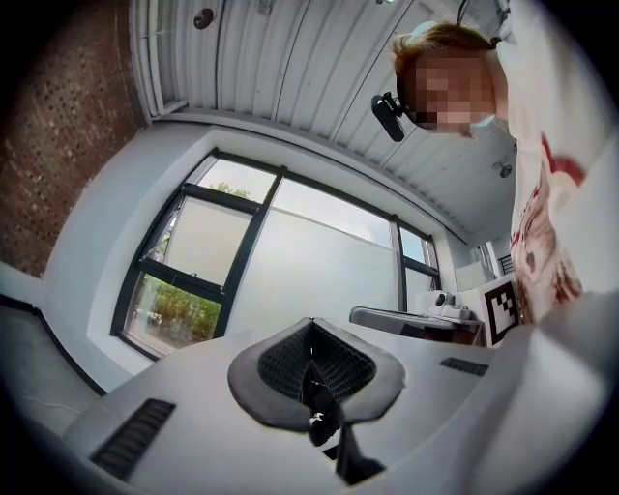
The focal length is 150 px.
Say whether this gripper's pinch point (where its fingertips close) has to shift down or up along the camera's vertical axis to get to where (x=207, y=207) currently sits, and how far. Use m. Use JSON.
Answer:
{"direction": "up", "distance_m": 0.440}

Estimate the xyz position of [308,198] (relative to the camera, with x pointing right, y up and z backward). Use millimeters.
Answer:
(-19, 545, -1626)

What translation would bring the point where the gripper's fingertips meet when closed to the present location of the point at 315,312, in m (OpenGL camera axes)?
(0.044, -0.516, -1.060)

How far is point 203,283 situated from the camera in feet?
3.043

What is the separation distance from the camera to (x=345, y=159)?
1.491m

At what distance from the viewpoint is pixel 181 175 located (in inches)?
42.57

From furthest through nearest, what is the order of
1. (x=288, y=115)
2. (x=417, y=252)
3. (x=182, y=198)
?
1. (x=417, y=252)
2. (x=288, y=115)
3. (x=182, y=198)

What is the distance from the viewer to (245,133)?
1.303m

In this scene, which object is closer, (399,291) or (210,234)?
(210,234)

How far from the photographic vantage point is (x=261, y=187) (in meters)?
1.533

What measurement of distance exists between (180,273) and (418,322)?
1.346 metres

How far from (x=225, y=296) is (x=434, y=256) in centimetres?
277.1

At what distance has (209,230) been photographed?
3.895ft

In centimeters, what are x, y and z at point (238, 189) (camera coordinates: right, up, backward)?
(-77.2, 60.8, -142.9)

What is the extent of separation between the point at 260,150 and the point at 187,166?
0.816 metres

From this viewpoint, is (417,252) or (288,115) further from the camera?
(417,252)

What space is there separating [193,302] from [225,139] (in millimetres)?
1737

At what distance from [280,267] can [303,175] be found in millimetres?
1169

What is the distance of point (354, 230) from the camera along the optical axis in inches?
65.17

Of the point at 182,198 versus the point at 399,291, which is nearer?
the point at 182,198

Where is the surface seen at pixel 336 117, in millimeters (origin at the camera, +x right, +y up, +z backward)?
(283, 1379, -1247)

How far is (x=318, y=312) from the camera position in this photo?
3.861 ft

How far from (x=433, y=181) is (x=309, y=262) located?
199.9cm

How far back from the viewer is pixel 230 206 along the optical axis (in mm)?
1272

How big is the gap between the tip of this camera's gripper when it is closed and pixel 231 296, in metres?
1.056

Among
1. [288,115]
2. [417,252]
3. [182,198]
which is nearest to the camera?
[182,198]

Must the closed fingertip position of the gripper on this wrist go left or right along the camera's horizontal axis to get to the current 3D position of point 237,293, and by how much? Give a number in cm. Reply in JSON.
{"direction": "left", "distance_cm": 56.4}
